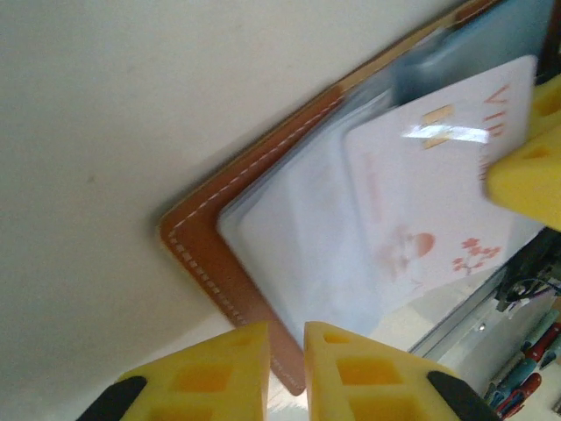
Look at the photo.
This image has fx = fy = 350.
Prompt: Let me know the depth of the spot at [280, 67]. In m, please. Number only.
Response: 0.077

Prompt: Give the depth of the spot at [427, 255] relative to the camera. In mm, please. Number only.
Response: 126

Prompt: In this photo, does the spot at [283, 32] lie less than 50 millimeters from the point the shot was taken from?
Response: No.

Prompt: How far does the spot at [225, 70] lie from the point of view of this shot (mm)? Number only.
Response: 70

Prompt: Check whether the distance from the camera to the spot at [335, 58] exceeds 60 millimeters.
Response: Yes.

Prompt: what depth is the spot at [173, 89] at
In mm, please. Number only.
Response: 65

